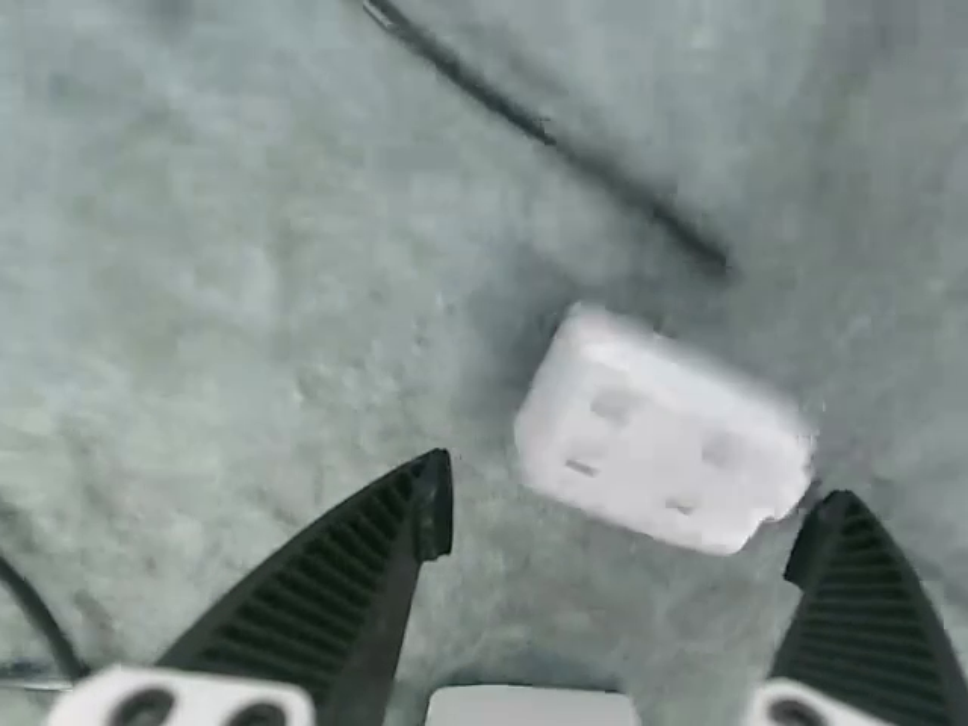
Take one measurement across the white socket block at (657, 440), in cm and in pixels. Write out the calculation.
Physical size ~ 5.3 cm
Opposite edges: (534, 381), (793, 506)
Size in the image = sqrt((793 - 534)**2 + (506 - 381)**2) = 288 px
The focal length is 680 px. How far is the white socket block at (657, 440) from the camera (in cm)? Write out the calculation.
Distance from the camera = focal length * physical size / size in the image = 680 * 5.3 / 288 = 12.5 cm
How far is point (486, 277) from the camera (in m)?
0.129
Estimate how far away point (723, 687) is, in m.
0.162
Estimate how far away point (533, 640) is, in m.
0.154
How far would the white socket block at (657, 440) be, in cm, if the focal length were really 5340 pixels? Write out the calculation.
Distance from the camera = focal length * physical size / size in the image = 5340 * 5.3 / 288 = 98.3 cm
